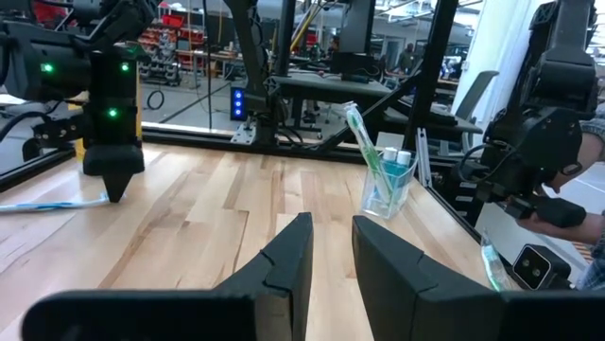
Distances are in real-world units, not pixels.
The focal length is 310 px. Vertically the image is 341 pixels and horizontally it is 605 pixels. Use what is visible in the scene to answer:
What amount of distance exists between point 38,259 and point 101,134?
156mm

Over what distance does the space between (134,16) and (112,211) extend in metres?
0.237

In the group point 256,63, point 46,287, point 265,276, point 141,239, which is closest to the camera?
point 265,276

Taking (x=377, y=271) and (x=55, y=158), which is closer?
(x=377, y=271)

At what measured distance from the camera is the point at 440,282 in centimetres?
6.1

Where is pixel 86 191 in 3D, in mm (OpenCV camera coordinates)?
(-302, 25, 418)

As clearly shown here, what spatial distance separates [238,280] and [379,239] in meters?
0.041

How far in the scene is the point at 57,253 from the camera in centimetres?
31.4

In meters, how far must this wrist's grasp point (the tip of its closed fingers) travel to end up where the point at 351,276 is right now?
0.242

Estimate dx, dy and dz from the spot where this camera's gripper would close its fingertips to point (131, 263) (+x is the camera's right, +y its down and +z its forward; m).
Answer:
(-0.187, 0.073, 0.200)

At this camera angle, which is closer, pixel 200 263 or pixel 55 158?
pixel 200 263

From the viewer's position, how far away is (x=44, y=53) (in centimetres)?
30.1

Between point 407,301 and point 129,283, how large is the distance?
0.997 feet

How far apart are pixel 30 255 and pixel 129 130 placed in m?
0.173

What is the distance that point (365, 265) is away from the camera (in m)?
0.089

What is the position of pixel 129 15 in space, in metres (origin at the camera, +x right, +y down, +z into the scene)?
(-0.205, -0.184, 0.355)

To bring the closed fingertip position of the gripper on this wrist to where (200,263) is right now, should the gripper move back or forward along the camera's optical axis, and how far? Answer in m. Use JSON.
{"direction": "forward", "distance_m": 0.207}

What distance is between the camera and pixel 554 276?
0.339 metres

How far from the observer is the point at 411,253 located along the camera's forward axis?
0.247 ft

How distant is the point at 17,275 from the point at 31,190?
17.3 cm

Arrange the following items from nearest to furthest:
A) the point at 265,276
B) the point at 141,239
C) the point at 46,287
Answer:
the point at 265,276 → the point at 46,287 → the point at 141,239

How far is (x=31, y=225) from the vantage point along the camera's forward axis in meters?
0.347

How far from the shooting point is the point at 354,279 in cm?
32.8

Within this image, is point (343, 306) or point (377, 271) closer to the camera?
point (377, 271)

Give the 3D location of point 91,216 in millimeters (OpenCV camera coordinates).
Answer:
(-261, 52, 370)

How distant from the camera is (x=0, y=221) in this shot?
35.3 centimetres

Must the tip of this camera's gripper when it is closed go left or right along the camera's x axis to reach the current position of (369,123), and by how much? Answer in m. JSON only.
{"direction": "right", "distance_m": 0.158}
